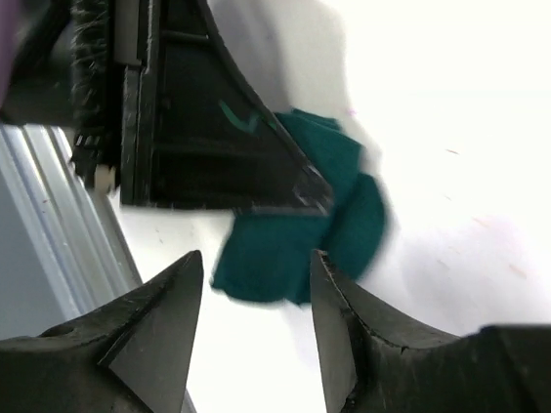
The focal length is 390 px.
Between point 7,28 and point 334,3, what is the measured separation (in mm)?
135

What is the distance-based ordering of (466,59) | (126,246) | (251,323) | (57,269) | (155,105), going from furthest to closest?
(57,269) → (126,246) → (251,323) → (466,59) → (155,105)

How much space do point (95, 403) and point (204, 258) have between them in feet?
0.634

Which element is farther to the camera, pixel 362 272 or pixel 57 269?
pixel 57 269

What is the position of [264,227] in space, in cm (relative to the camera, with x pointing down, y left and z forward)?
(1.0, 0.5, 17.7)

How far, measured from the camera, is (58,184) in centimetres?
29.5

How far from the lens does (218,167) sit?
15.2 centimetres

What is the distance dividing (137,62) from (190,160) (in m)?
0.039

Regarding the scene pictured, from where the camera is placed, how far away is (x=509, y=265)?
0.585ft

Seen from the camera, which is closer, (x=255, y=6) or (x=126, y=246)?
(x=255, y=6)

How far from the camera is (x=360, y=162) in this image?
7.51 inches

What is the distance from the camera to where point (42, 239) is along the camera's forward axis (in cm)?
31.8

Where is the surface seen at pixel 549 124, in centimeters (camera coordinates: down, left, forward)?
(-3.4, -11.3, 15.9)

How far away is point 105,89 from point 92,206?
18.3 cm

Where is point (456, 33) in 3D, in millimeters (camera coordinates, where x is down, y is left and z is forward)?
(-74, -77, 165)

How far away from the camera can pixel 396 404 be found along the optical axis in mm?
57

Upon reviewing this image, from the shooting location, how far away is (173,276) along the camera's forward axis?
11.3 cm

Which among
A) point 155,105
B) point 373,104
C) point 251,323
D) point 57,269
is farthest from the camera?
point 57,269

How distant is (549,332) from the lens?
0.112 ft

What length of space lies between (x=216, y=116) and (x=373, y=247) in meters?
0.100

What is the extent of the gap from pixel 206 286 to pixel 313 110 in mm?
136

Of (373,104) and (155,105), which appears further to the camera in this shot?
(373,104)

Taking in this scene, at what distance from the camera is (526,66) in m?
0.158
